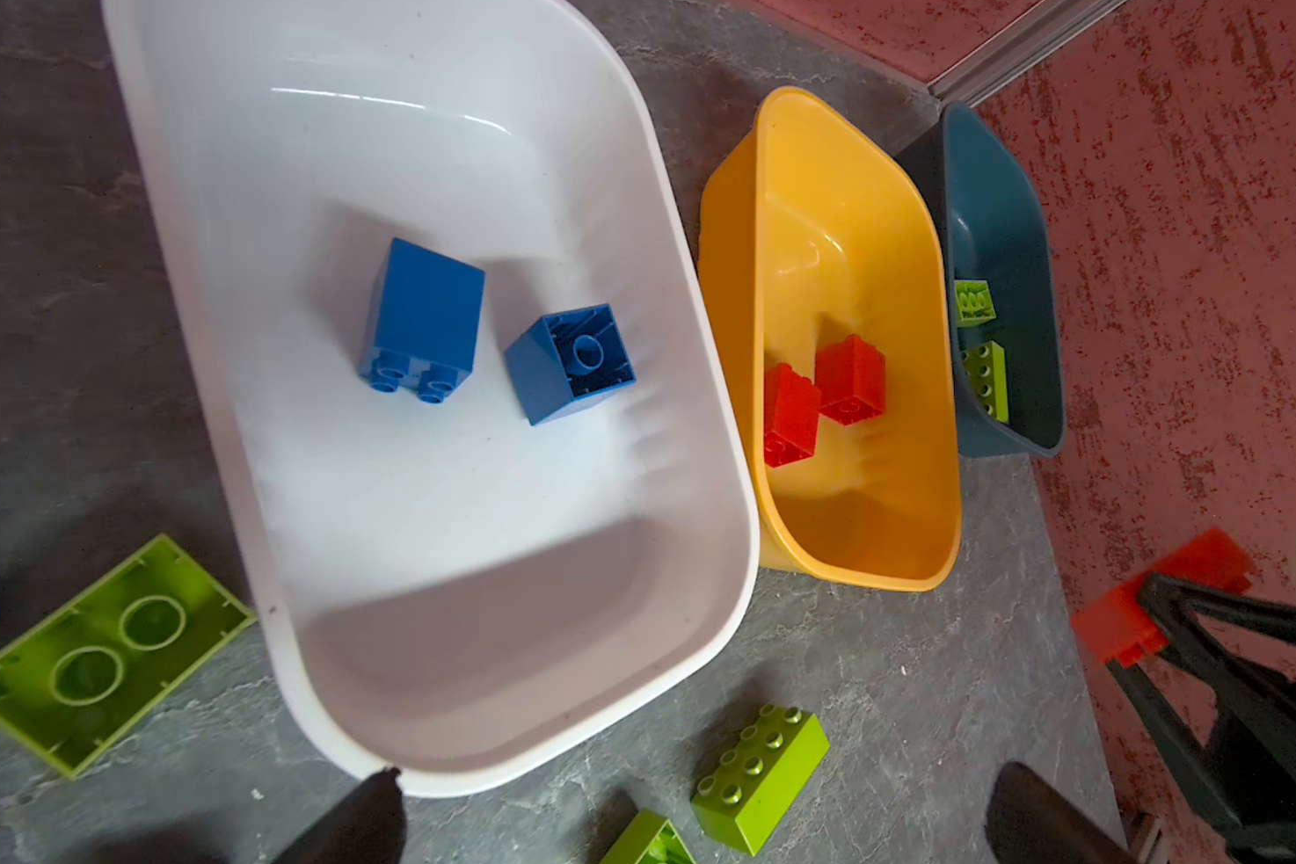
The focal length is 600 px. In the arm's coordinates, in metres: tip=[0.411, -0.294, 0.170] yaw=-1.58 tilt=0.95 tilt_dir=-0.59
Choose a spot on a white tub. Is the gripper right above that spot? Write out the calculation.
White tub: pixel (502, 573)
Where the gripper would land: (473, 734)
Gap right in the picture: about 0.023 m
Gap up in the picture: about 0.050 m
Picture right, in the arm's axes = (cos(yaw), sin(yaw)) = (cos(-1.58), sin(-1.58)) = (-0.009, -1.000)
Picture up, in the arm's axes = (-sin(yaw), cos(yaw)) = (1.000, -0.009)
Move = gap right * picture right + gap up * picture up = 0.023 * (-0.009, -1.000) + 0.050 * (1.000, -0.009) = (0.050, -0.023) m
Goal = tip + move = (0.411, -0.294) + (0.050, -0.023) = (0.461, -0.317) m
Distance to move = sqrt(0.050^2 + (-0.023)^2) = 0.055 m
Lined up (within 0.02 m)? 0.055 >= 0.02, so no
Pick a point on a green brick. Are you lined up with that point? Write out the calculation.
Green brick: pixel (74, 683)
Where the gripper would land: (473, 734)
Gap right in the picture: about -0.090 m
Gap up in the picture: about 0.016 m
Picture right, in the arm's axes = (cos(yaw), sin(yaw)) = (cos(-1.58), sin(-1.58)) = (-0.009, -1.000)
Picture up, in the arm's axes = (-sin(yaw), cos(yaw)) = (1.000, -0.009)
Move = gap right * picture right + gap up * picture up = -0.090 * (-0.009, -1.000) + 0.016 * (1.000, -0.009) = (0.017, 0.090) m
Goal = tip + move = (0.411, -0.294) + (0.017, 0.090) = (0.428, -0.204) m
Distance to move = sqrt(0.017^2 + 0.090^2) = 0.092 m
Lined up (within 0.02 m)? 0.092 >= 0.02, so no
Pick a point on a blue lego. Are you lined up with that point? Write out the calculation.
Blue lego: pixel (425, 309)
Where the gripper would land: (473, 734)
Gap right in the picture: about -0.024 m
Gap up in the picture: about 0.128 m
Picture right, in the arm's axes = (cos(yaw), sin(yaw)) = (cos(-1.58), sin(-1.58)) = (-0.009, -1.000)
Picture up, in the arm's axes = (-sin(yaw), cos(yaw)) = (1.000, -0.009)
Move = gap right * picture right + gap up * picture up = -0.024 * (-0.009, -1.000) + 0.128 * (1.000, -0.009) = (0.128, 0.023) m
Goal = tip + move = (0.411, -0.294) + (0.128, 0.023) = (0.539, -0.271) m
Distance to move = sqrt(0.128^2 + 0.023^2) = 0.130 m
Lined up (within 0.02 m)? 0.130 >= 0.02, so no
